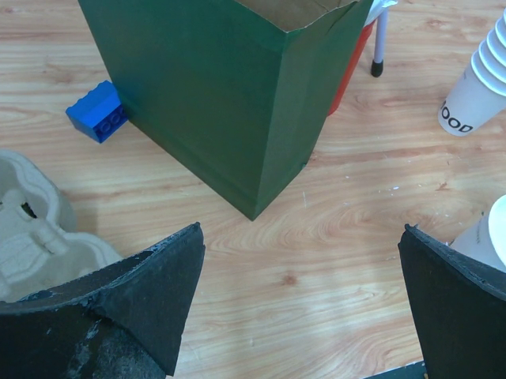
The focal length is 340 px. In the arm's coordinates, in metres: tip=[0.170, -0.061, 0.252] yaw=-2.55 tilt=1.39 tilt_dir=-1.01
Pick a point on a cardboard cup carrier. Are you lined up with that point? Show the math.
Cardboard cup carrier: at (11, 213)
Going straight down, the gripper lands at: (257, 317)
Gap right in the picture ≈ -0.234 m
Gap up in the picture ≈ 0.073 m
Picture right, in the arm's axes = (cos(yaw), sin(yaw)) = (cos(-2.55), sin(-2.55)) = (-0.830, -0.558)
Picture up, in the arm's axes = (-sin(yaw), cos(yaw)) = (0.558, -0.830)
Move = gap right × picture right + gap up × picture up = -0.234 × (-0.830, -0.558) + 0.073 × (0.558, -0.830) = (0.235, 0.070) m
Target = tip + move = (0.170, -0.061) + (0.235, 0.070) = (0.405, 0.009) m
Length of the move = √(0.235² + 0.070²) = 0.245 m
Lined up (within 0.02 m)? 0.245 ≥ 0.02, so no
